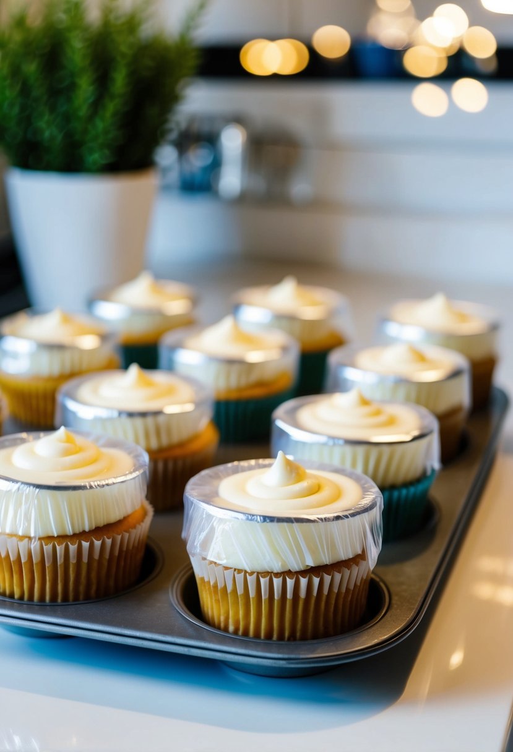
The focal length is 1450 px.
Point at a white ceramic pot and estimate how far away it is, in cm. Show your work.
Location: (79, 230)
Edges: (20, 262), (156, 187)
Size in the image = √((156 − 20)² + (262 − 187)²) = 155 px
Real size ≈ 11.8 cm
Depth = focal length × real size / size in the image = 1450 × 11.8 / 155 = 110.4 cm
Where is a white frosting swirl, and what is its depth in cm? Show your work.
Location: (288, 491)
Edges: (219, 490), (360, 493)
Size in the image = √((360 − 219)² + (493 − 490)²) = 141 px
Real size ≈ 5.6 cm
Depth = focal length × real size / size in the image = 1450 × 5.6 / 141 = 57.6 cm
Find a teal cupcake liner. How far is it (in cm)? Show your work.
Location: (247, 417)
Edges: (218, 428), (293, 395)
Size in the image = √((293 − 218)² + (428 − 395)²) = 82 px
Real size ≈ 4.5 cm
Depth = focal length × real size / size in the image = 1450 × 4.5 / 82 = 79.6 cm
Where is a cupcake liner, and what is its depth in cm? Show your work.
Location: (283, 599)
Edges: (200, 599), (366, 599)
Size in the image = 366 − 200 = 166 px
Real size ≈ 6.4 cm
Depth = focal length × real size / size in the image = 1450 × 6.4 / 166 = 55.9 cm
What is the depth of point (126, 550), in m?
0.597
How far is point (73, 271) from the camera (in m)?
1.107
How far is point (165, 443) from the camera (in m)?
0.697
